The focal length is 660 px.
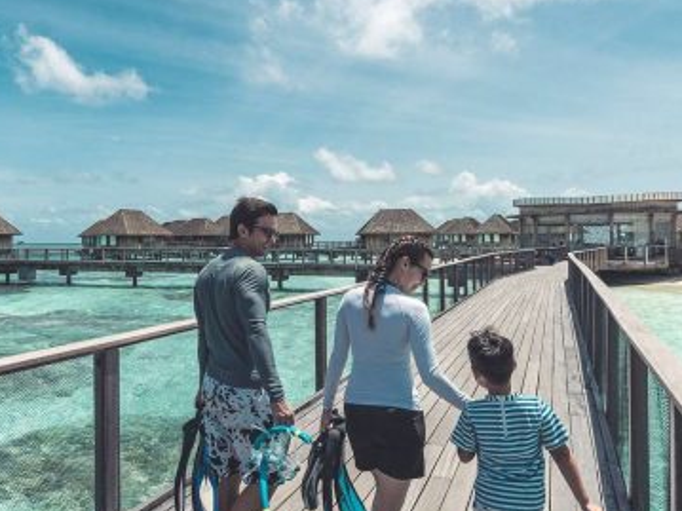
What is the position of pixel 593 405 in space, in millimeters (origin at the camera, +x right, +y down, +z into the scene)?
(2336, 1398, 6234)

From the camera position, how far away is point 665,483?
2646 mm

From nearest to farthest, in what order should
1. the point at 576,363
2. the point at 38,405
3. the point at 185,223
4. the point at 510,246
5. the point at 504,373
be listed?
the point at 504,373 < the point at 576,363 < the point at 38,405 < the point at 510,246 < the point at 185,223

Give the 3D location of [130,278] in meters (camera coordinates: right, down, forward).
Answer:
(-15.59, 1.70, 48.20)

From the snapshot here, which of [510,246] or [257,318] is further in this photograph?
[510,246]

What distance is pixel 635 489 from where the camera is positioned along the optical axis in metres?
3.76

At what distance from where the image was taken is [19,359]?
2902 mm

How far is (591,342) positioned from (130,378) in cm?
510

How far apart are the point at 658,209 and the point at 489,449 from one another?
135 ft

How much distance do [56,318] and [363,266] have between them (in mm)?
15391

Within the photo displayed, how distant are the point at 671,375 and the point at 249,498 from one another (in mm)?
1726

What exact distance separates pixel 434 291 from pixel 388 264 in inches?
1131

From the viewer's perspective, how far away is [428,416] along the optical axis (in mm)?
5774

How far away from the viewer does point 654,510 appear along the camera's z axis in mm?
3239

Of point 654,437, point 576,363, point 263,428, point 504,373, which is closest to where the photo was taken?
point 504,373

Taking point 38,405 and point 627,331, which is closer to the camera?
point 627,331

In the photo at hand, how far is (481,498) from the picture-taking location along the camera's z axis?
97.2 inches

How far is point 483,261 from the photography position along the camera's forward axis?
17835 mm

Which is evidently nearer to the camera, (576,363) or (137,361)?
(137,361)

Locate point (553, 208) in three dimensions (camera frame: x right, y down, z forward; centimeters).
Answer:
(1319, -294, 4188)

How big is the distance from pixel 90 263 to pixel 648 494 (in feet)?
126

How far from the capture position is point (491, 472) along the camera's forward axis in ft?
8.10

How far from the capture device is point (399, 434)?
2.61 metres
